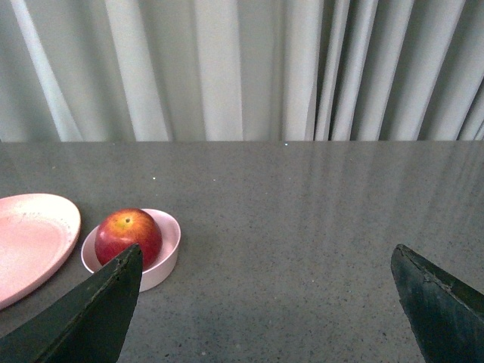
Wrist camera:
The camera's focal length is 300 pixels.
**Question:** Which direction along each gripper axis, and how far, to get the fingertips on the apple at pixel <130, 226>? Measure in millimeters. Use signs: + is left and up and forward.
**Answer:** [139, -148, 203]

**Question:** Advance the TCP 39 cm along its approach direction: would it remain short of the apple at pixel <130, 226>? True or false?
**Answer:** False

